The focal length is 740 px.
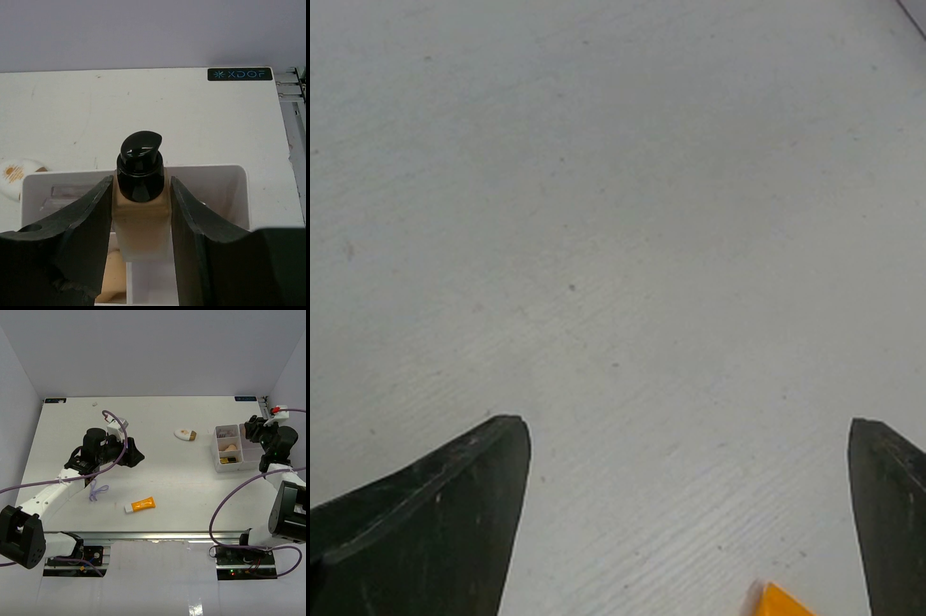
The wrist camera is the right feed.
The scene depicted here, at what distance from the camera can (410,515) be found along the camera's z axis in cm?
9.8

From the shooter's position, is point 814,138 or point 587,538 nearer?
point 587,538

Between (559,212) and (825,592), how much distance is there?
8.22 inches

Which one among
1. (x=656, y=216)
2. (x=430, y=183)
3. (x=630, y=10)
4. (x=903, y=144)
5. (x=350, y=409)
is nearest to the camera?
(x=350, y=409)

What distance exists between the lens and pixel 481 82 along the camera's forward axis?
1.119 feet

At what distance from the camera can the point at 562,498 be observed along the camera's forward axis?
0.999 feet

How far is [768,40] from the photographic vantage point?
0.391m

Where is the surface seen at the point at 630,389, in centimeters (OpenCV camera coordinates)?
(0.6, 3.6, 32.3)

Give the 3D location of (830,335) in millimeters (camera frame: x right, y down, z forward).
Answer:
(105, 13, 357)

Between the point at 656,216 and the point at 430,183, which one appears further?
the point at 656,216

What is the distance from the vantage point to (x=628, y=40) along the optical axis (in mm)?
367

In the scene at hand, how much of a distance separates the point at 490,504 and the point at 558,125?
24.6cm

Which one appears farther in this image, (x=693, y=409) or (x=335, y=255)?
(x=693, y=409)

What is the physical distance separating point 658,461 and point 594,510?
0.035 m

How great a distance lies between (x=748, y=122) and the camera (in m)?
0.375

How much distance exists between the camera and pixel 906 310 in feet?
1.225

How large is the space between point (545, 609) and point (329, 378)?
121 mm

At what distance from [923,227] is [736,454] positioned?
16.9 cm

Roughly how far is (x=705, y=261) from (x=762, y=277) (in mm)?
30

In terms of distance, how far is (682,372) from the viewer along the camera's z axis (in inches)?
13.06

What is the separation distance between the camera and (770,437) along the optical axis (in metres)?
0.335

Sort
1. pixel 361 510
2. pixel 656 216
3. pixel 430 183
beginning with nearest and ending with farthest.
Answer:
1. pixel 361 510
2. pixel 430 183
3. pixel 656 216

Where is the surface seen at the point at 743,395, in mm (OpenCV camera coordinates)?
(58, 41, 337)
